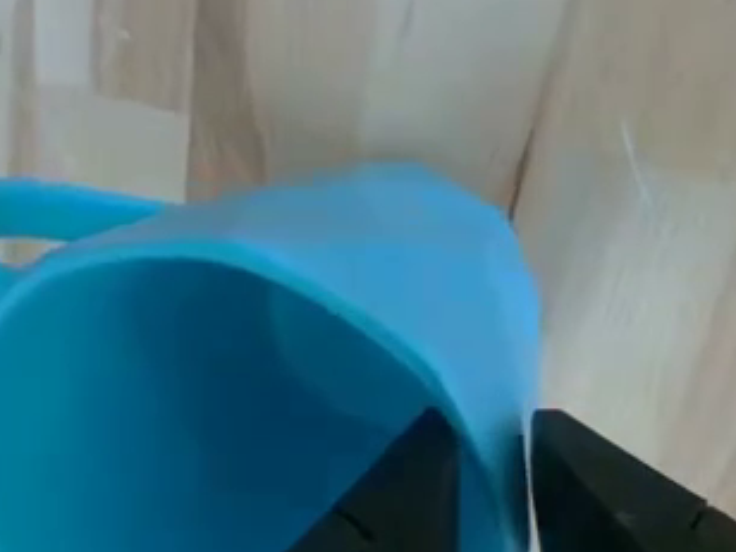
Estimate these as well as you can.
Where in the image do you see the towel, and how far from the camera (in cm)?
I can't find the towel in this picture.
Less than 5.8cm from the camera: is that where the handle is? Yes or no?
no
